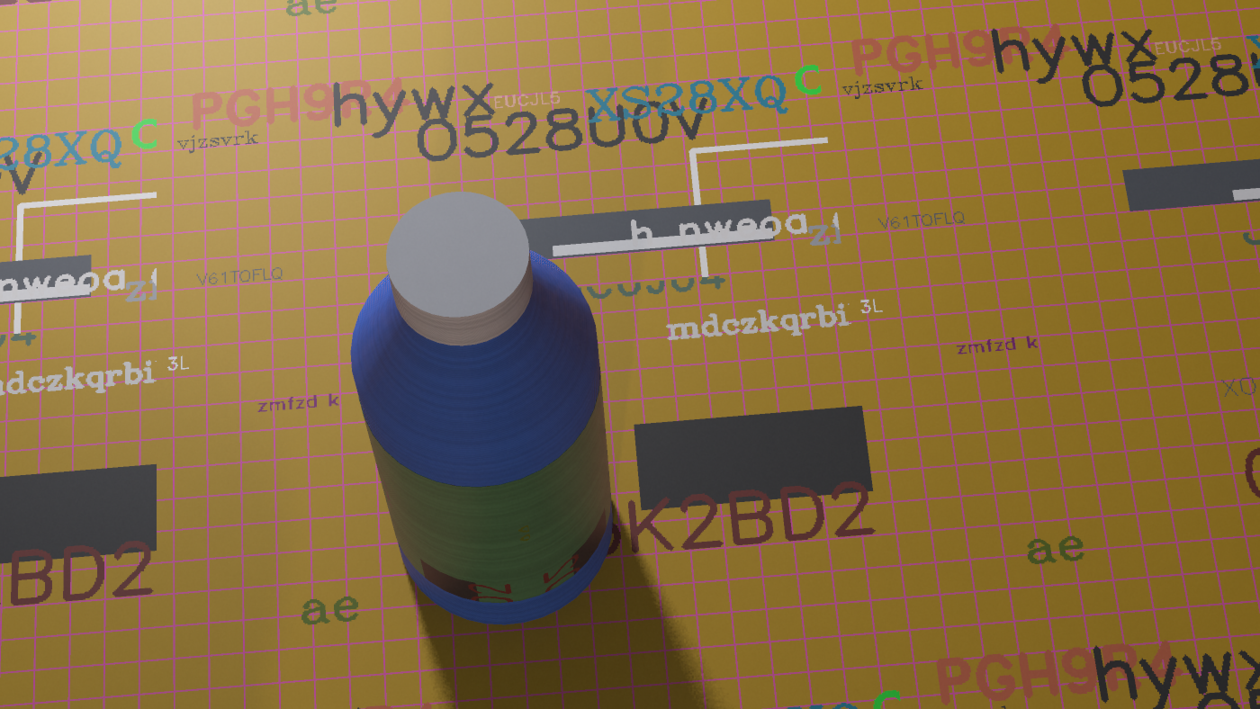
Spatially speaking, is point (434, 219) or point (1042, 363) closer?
point (434, 219)

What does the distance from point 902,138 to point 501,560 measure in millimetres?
180

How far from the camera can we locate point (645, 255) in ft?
2.397

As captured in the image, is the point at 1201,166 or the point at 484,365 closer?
the point at 484,365

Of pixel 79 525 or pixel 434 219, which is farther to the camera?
pixel 79 525

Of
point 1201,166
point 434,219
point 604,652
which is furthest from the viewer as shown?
point 1201,166

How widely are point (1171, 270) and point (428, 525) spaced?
219 millimetres

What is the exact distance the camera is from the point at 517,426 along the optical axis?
59.3 cm

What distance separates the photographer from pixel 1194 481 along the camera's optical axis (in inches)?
27.42

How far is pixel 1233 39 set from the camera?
0.756 meters

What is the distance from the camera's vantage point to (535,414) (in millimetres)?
593

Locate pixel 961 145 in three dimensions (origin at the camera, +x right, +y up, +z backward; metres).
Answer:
(0.090, 0.057, -0.743)

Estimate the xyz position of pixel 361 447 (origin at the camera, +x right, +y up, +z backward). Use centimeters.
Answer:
(-7.0, -2.4, -70.7)

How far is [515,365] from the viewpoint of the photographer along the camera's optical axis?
58.4cm

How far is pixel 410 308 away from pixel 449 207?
0.079ft

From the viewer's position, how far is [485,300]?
0.564 m

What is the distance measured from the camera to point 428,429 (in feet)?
1.944

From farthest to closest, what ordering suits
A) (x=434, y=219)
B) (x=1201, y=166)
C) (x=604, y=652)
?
(x=1201, y=166) > (x=604, y=652) > (x=434, y=219)

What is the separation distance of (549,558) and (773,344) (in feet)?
0.327

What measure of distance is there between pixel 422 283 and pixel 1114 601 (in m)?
0.215

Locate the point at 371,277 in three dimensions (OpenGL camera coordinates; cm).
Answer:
(-6.9, 2.1, -73.0)

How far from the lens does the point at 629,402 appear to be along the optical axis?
711 millimetres

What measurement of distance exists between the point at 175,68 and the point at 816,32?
0.180 metres
